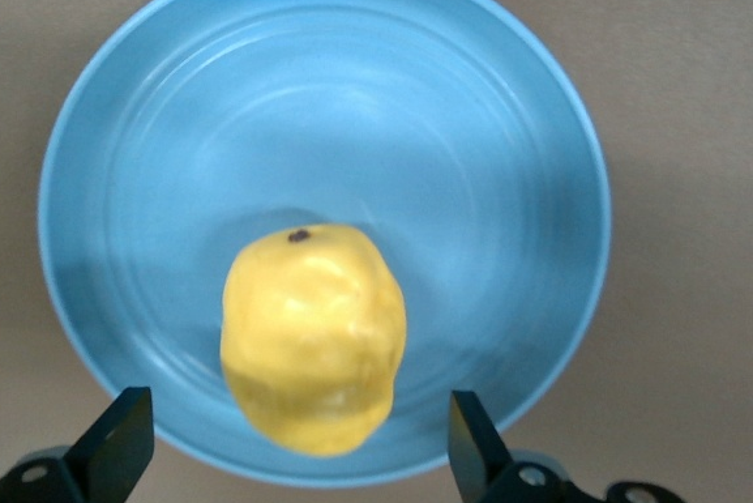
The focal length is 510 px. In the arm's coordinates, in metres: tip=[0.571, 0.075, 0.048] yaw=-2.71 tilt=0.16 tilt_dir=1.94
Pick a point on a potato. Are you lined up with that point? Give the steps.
Potato: pixel (313, 341)
Spot straight below the gripper: (305, 401)
Error right in the picture: about 0.003 m
Error up in the picture: about 0.024 m
Picture right, in the arm's axes = (cos(yaw), sin(yaw)) = (cos(-2.71), sin(-2.71)) = (-0.908, -0.418)
Picture up, in the arm's axes = (-sin(yaw), cos(yaw)) = (0.418, -0.908)
Move = error right * picture right + error up * picture up = 0.003 * (-0.908, -0.418) + 0.024 * (0.418, -0.908) = (0.007, -0.023) m
Goal = tip + move = (0.571, 0.075) + (0.007, -0.023) = (0.578, 0.052) m
Distance to move = sqrt(0.007^2 + (-0.023)^2) = 0.024 m
Lined up (within 0.02 m)? 0.024 >= 0.02, so no
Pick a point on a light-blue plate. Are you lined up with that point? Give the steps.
Light-blue plate: pixel (440, 97)
Spot straight below the gripper: (305, 401)
Error right in the picture: about 0.048 m
Error up in the picture: about 0.094 m
Picture right, in the arm's axes = (cos(yaw), sin(yaw)) = (cos(-2.71), sin(-2.71)) = (-0.908, -0.418)
Picture up, in the arm's axes = (-sin(yaw), cos(yaw)) = (0.418, -0.908)
Move = error right * picture right + error up * picture up = 0.048 * (-0.908, -0.418) + 0.094 * (0.418, -0.908) = (-0.004, -0.105) m
Goal = tip + move = (0.571, 0.075) + (-0.004, -0.105) = (0.567, -0.030) m
Distance to move = sqrt((-0.004)^2 + (-0.105)^2) = 0.105 m
Lined up (within 0.02 m)? 0.105 >= 0.02, so no
